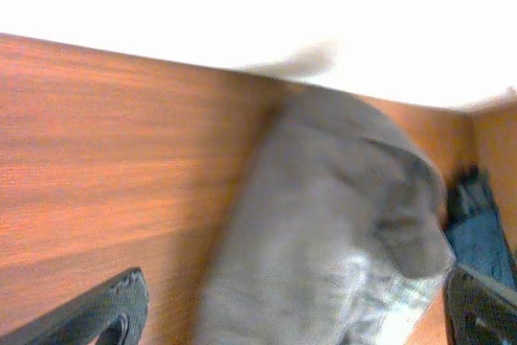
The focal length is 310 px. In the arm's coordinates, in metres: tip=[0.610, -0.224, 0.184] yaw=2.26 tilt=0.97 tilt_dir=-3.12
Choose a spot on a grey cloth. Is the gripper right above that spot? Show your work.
Grey cloth: pixel (335, 245)
Where the gripper would land: (127, 262)
Offset right in the picture ≈ 0.163 m
Offset up in the picture ≈ 0.016 m
Picture right, in the arm's axes = (cos(yaw), sin(yaw)) = (cos(2.26), sin(2.26)) = (-0.636, 0.772)
Picture up, in the arm's axes = (-sin(yaw), cos(yaw)) = (-0.772, -0.636)
Move = offset right × picture right + offset up × picture up = 0.163 × (-0.636, 0.772) + 0.016 × (-0.772, -0.636) = (-0.116, 0.116) m
Goal = tip + move = (0.610, -0.224) + (-0.116, 0.116) = (0.494, -0.108) m
Length of the move = √((-0.116)² + 0.116²) = 0.164 m
Lined up (within 0.02 m)? 0.164 ≥ 0.02, so no
